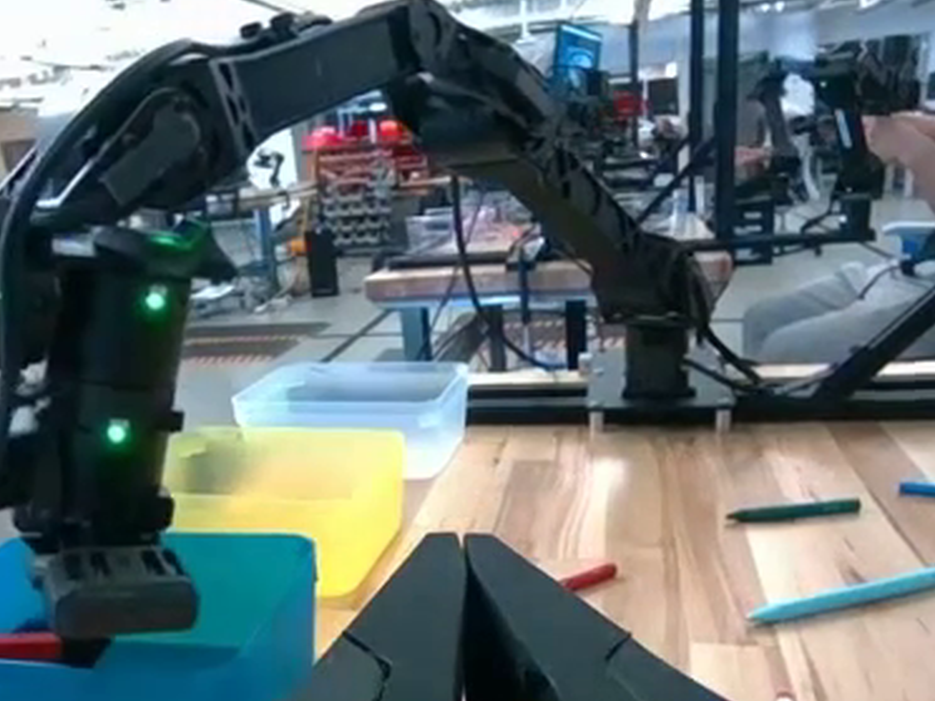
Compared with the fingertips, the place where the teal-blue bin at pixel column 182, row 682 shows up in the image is lower.
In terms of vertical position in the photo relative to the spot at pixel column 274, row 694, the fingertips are further up.
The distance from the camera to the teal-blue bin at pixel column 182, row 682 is 32.1 centimeters.
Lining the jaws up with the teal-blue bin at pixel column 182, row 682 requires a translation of 9.6 centimeters to the left and 14.6 centimeters down.
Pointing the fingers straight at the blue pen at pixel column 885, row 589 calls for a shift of 25.3 centimeters to the right and 17.3 centimeters down.
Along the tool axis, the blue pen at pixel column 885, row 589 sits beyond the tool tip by 28.7 centimeters.
